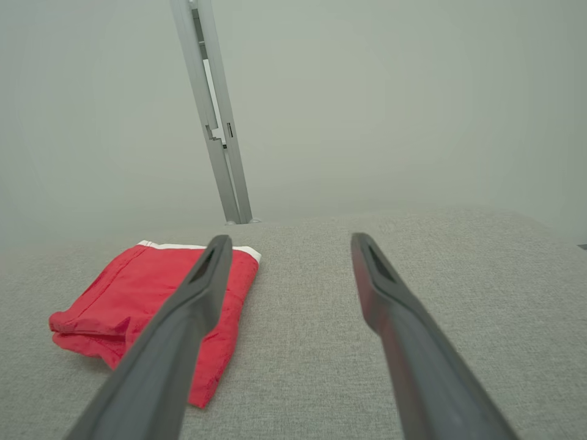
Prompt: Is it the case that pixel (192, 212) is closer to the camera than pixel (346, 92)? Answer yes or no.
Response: No.

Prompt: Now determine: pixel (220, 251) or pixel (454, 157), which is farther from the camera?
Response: Pixel (454, 157).

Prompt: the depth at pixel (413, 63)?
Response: Approx. 25.5 inches.

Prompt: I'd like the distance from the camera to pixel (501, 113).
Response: Approx. 27.1 inches.

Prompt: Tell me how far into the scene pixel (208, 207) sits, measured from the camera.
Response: Approx. 32.1 inches.

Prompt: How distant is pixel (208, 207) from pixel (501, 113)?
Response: Approx. 29.2 inches.

